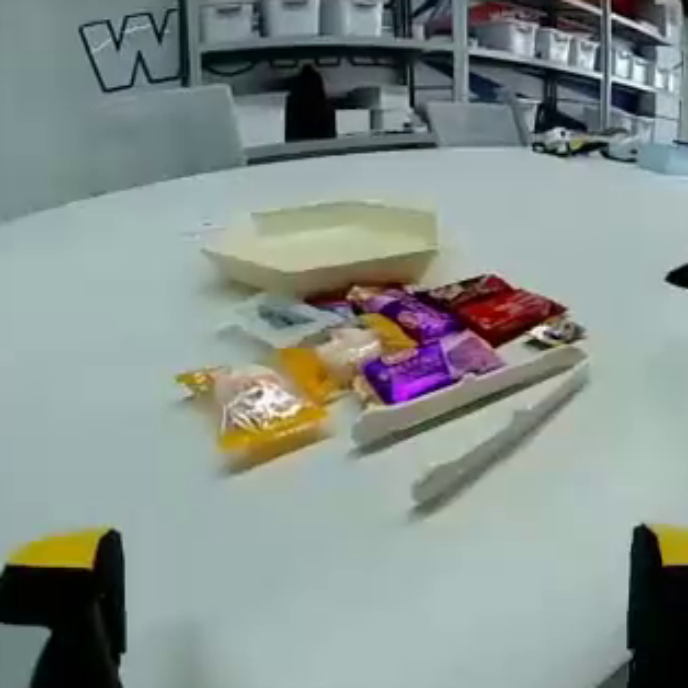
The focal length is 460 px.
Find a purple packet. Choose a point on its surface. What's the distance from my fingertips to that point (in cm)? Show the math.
Where the fingertips would meet: at (363, 509), depth: about 12.4 cm
Purple packet: at (404, 375), depth: about 22.7 cm
Forward = object depth - fingertip depth = 22.7 - 12.4 = 10.3 cm
Right of the fingertips: about 1.8 cm
Down from the fingertips: about -2.9 cm
Total distance = sqrt(forward^2 + right^2 + down^2) = sqrt(10.3^2 + 1.8^2 + (-2.9)^2) = 10.9 cm
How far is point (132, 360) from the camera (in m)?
0.274
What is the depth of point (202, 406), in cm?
23.2
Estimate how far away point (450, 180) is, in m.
0.820
